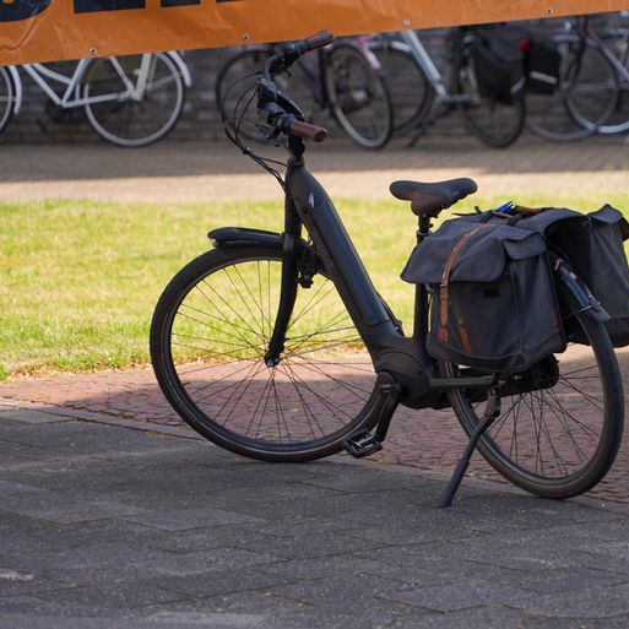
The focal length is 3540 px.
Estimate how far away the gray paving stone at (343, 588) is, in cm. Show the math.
Opposite edges: (269, 591), (399, 586)
True size: about 31.1 cm
Size in the image = sqrt((399 - 269)^2 + (591 - 586)^2) = 130 px
Distance from the camera = focal length * true size / size in the image = 3540 * 31.1 / 130 = 846.9 cm
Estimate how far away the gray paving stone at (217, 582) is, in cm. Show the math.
Opposite edges: (154, 588), (279, 576)
True size: about 30.9 cm
Size in the image = sqrt((279 - 154)^2 + (588 - 576)^2) = 126 px
Distance from the camera = focal length * true size / size in the image = 3540 * 30.9 / 126 = 868.1 cm
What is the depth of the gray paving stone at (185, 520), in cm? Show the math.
Opposite edges: (137, 523), (249, 516)
True size: about 31.8 cm
Size in the image = sqrt((249 - 137)^2 + (523 - 516)^2) = 112 px
Distance from the camera = focal length * true size / size in the image = 3540 * 31.8 / 112 = 1005.1 cm
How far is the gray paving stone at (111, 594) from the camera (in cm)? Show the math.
Opposite edges: (33, 597), (174, 595)
True size: about 33.7 cm
Size in the image = sqrt((174 - 33)^2 + (597 - 595)^2) = 141 px
Distance from the camera = focal length * true size / size in the image = 3540 * 33.7 / 141 = 846.1 cm
